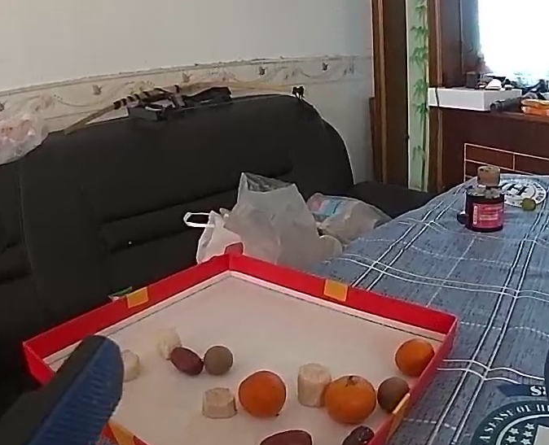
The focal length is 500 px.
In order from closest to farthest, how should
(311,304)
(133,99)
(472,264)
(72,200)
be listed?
1. (311,304)
2. (472,264)
3. (72,200)
4. (133,99)

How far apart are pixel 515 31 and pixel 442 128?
0.421m

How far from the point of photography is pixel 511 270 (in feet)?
1.781

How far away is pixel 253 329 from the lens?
444 mm

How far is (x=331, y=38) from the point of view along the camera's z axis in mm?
1831

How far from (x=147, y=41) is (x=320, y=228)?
76.4 centimetres

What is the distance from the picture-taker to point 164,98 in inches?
56.55

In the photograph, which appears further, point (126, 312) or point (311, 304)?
point (311, 304)

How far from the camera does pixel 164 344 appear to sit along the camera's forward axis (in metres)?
0.388

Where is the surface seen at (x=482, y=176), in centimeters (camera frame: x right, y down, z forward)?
(28.8, -6.4, 65.5)

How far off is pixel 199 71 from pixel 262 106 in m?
0.242

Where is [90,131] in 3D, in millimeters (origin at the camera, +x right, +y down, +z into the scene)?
(-483, -230, 1229)

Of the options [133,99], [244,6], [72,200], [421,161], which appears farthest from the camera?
[421,161]

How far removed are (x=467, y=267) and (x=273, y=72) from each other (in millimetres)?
1299

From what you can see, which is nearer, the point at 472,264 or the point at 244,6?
the point at 472,264

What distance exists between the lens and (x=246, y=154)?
55.97 inches

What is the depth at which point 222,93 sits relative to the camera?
1495 millimetres

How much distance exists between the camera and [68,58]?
128.1cm

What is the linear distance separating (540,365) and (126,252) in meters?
0.993

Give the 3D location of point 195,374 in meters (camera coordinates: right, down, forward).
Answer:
(-0.063, 0.117, 0.371)

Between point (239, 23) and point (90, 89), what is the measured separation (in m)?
0.556

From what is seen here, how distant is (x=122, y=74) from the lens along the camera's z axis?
138.6 centimetres

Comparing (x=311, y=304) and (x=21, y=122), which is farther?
(x=21, y=122)
